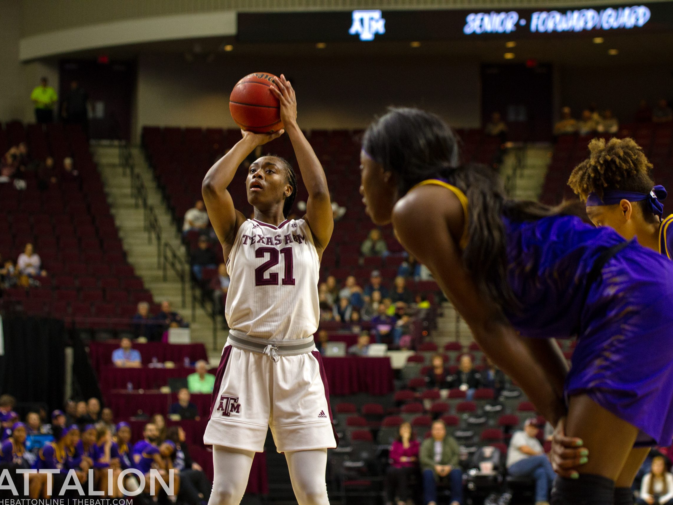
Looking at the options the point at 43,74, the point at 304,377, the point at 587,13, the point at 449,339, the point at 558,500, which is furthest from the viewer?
the point at 43,74

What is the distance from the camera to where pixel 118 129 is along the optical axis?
79.5ft

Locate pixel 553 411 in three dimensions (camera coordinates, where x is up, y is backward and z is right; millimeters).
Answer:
(-433, -2440, 590)

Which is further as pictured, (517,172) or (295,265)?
(517,172)

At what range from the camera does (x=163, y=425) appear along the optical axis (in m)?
10.6

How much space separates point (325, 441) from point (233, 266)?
35.1 inches

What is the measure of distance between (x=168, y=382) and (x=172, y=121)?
12529 mm

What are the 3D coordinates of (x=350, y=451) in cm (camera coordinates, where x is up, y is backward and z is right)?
(-260, -1172, 18)

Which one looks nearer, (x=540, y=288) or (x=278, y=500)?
(x=540, y=288)

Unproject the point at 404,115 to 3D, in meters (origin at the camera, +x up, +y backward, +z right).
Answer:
(0.40, -2.60, 0.20)

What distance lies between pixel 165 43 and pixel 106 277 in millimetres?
7590

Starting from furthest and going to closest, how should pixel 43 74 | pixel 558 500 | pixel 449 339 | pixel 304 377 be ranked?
pixel 43 74 > pixel 449 339 > pixel 304 377 > pixel 558 500

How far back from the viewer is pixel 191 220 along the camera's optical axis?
18497 mm

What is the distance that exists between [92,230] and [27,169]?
2690 millimetres

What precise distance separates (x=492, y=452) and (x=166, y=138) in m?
13.8

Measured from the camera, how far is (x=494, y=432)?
1166 cm

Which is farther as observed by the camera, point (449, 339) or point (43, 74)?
point (43, 74)

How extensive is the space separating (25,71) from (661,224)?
22.8 meters

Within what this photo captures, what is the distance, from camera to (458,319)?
1631 centimetres

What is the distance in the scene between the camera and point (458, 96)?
24469mm

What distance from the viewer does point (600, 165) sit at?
3183 mm

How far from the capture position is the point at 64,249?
17005 mm

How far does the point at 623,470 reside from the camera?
2.61 m
